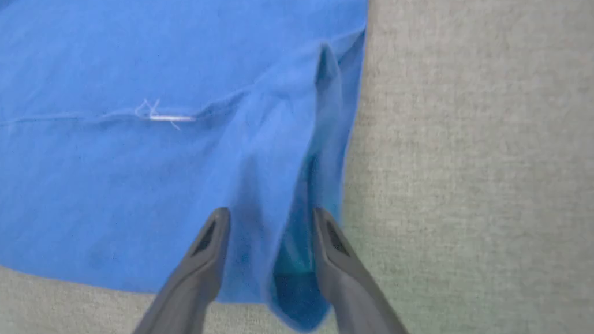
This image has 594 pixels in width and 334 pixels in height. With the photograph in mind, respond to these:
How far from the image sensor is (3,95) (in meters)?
0.191

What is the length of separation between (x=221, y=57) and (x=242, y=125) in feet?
0.158

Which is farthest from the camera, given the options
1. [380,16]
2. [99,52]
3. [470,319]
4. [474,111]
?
[99,52]

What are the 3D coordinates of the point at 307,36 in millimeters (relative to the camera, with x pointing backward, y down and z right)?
(-152, -65, 5)

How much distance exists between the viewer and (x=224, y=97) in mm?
150

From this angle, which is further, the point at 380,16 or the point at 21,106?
the point at 21,106

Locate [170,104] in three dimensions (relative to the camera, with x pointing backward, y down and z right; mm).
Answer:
(-157, -35, -70)

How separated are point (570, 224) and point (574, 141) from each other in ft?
0.111

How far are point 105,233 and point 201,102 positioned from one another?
0.294 ft

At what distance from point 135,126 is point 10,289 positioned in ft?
0.448

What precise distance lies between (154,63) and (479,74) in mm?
167

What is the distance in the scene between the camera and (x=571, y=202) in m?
0.114

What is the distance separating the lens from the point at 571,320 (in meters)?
0.102

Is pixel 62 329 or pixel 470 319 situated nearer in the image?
pixel 470 319

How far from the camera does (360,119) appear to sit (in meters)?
0.138

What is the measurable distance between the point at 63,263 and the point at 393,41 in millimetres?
213

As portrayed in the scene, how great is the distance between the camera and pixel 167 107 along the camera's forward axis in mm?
157

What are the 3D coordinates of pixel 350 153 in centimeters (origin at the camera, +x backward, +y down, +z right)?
(-13.5, -0.6, 2.4)

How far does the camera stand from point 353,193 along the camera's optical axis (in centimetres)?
13.0

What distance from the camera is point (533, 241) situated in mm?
113

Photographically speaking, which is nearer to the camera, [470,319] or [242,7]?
[470,319]

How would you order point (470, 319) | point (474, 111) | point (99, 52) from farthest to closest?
point (99, 52)
point (474, 111)
point (470, 319)

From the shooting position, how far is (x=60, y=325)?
0.144 m
